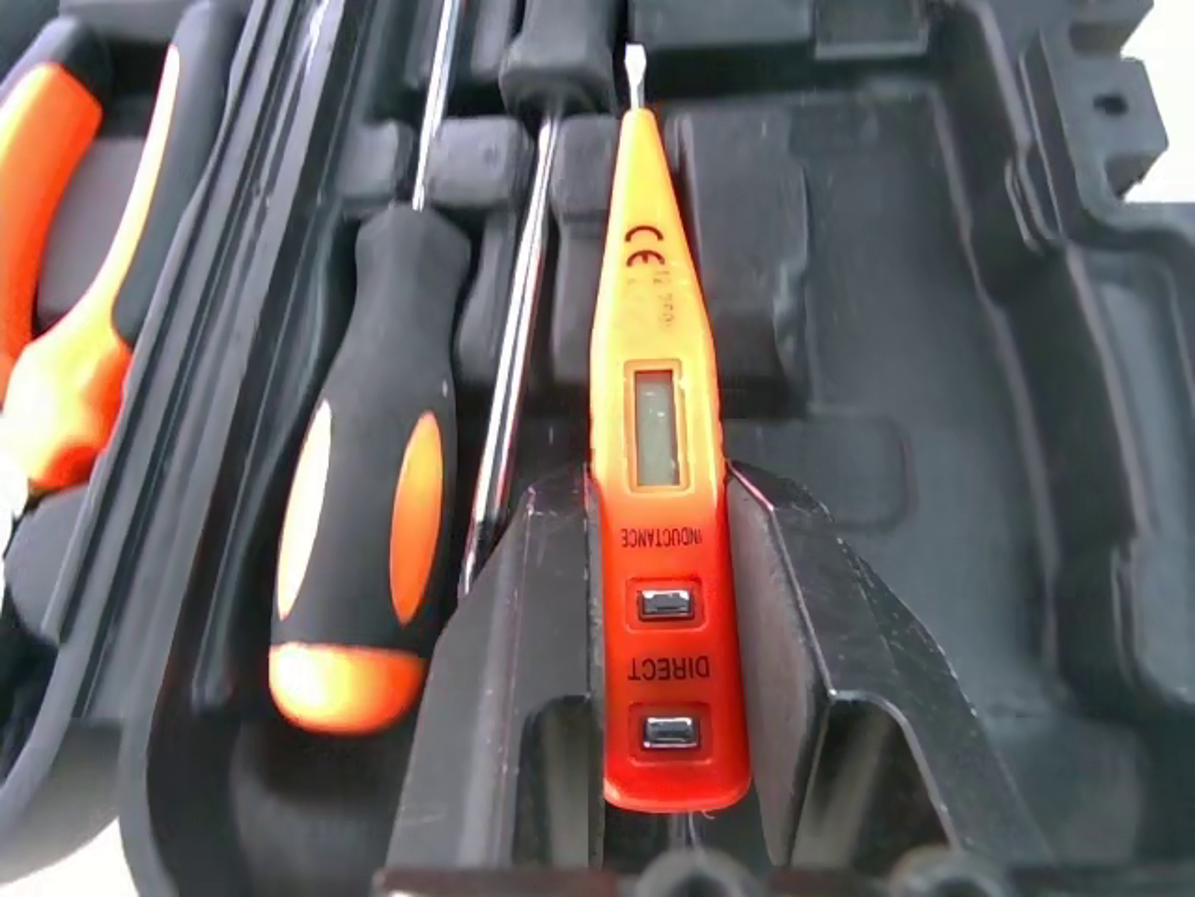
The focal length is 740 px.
Find the real distance, not the image one, between the screwdrivers and the slim orange tester screwdriver.
Approx. 4.6 cm.
So how far away from us is the slim orange tester screwdriver in this picture?
Approx. 9.0 cm.
Depth to the screwdrivers, please.
Approx. 10.7 cm.
